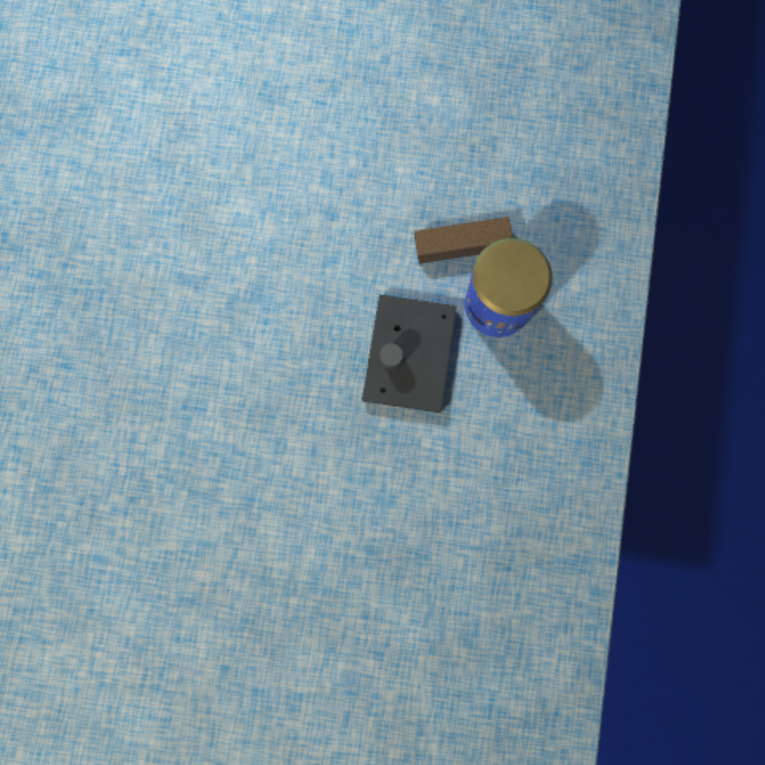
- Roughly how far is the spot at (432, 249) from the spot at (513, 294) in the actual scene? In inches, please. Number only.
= 5.1
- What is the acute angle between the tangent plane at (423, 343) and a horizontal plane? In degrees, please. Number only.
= 0
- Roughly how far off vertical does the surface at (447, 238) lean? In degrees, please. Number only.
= 90
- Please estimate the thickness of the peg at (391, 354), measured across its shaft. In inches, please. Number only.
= 0.9
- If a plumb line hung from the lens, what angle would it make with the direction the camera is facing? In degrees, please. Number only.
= 8
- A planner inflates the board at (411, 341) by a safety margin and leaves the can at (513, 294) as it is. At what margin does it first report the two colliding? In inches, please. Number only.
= 0.4
